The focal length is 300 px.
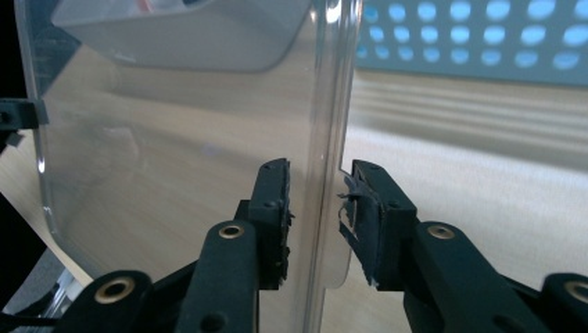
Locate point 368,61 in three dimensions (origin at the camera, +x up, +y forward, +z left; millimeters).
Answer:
(71, 205, -51)

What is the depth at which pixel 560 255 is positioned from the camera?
129mm

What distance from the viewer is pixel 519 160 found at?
0.151m

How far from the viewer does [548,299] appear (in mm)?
56

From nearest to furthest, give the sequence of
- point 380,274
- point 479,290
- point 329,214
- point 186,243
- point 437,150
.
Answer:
point 479,290 → point 380,274 → point 329,214 → point 437,150 → point 186,243

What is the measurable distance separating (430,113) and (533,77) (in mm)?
52

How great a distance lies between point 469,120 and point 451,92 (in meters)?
0.022

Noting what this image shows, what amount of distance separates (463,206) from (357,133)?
76 mm

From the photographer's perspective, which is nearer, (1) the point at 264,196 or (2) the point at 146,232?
(1) the point at 264,196

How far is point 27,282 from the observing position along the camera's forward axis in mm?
1183

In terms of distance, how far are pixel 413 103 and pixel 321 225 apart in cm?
12.7

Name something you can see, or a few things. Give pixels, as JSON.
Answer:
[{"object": "lid", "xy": [172, 139]}]

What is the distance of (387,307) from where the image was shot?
15.0 centimetres

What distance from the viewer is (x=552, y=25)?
0.128 m

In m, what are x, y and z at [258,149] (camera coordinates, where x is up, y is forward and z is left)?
(0.013, 0.226, 0.026)

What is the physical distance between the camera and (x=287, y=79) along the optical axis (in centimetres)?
23.5

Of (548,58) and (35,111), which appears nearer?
(548,58)

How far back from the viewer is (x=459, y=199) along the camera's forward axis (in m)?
0.156
